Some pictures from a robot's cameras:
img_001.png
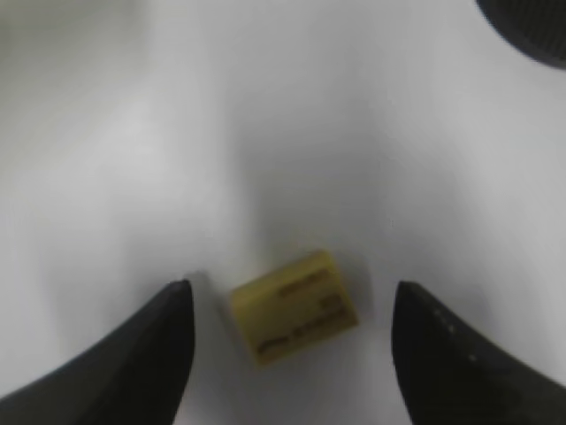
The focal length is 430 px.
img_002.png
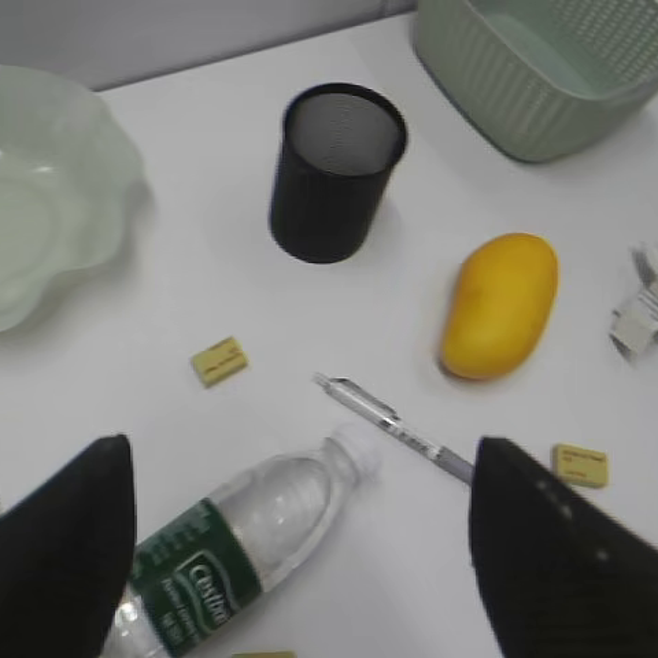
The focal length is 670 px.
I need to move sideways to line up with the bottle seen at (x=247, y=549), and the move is 23mm to the left.
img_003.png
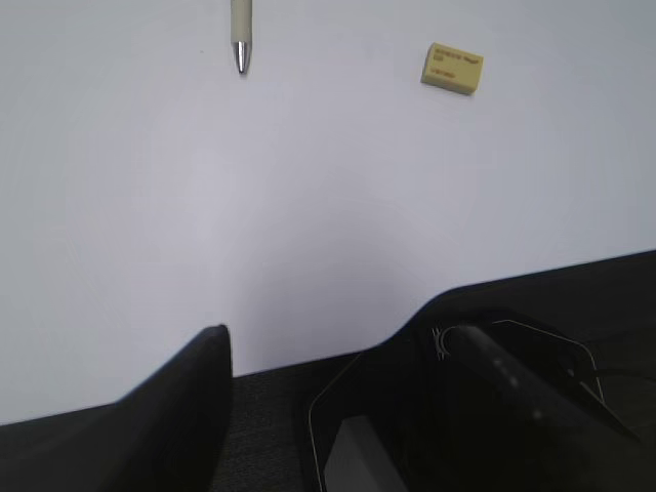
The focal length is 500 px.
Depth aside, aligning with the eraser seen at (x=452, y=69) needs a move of 69mm to the right and 53mm up.
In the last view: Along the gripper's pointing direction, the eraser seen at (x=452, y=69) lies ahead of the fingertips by 211mm.
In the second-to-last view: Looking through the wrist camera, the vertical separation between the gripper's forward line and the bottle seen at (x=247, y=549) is 166mm down.
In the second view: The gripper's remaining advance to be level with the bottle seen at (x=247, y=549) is 174mm.
